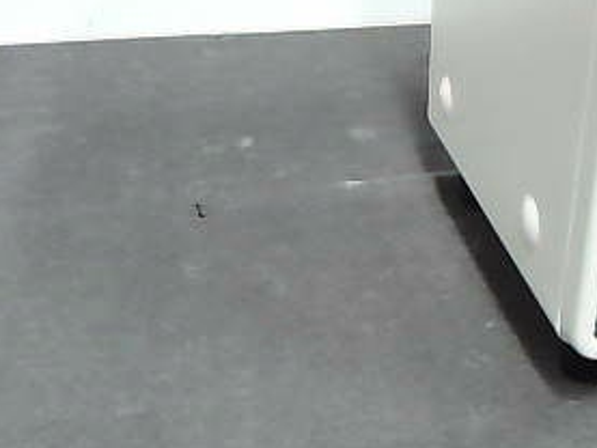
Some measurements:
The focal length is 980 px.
### Judge whether the point at (x=526, y=102) lies more than 260 mm away from the camera.
yep

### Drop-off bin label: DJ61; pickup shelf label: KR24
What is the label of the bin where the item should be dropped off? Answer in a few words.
Bin DJ61

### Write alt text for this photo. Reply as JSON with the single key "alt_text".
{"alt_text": "A pale, boxy object with round spots on its side at the right of a mostly empty grey surface with a small dark mark."}

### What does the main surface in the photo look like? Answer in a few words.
A flat, mottled grey surface

### what's the real distance the spot at pixel (x=63, y=362) to the point at (x=526, y=102)
Tell me briefly.
Somewhere around 193 mm.

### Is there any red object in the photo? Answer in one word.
No

### how far away is the spot at pixel (x=63, y=362) from the camera in this shot
Tell me briefly.
370 mm, roughly.

